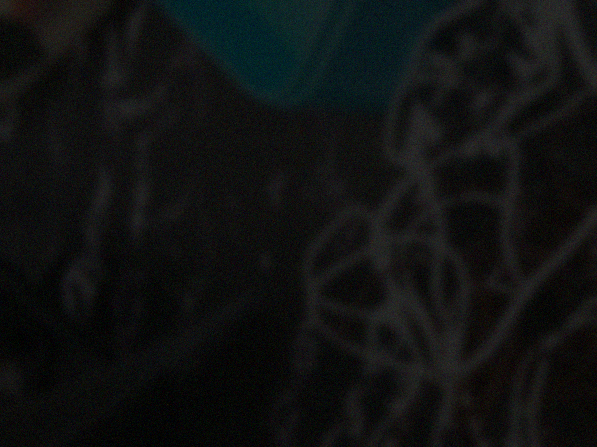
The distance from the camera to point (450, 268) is 328 millimetres.
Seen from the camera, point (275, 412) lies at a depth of 405 millimetres.
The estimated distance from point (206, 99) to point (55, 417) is 339 millimetres.
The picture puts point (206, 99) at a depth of 427 millimetres.
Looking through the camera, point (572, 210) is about 287 millimetres away.
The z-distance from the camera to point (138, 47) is 464 millimetres.
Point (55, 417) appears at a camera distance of 99 millimetres.
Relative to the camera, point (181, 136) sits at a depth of 442 millimetres.
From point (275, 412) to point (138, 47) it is 200 millimetres.
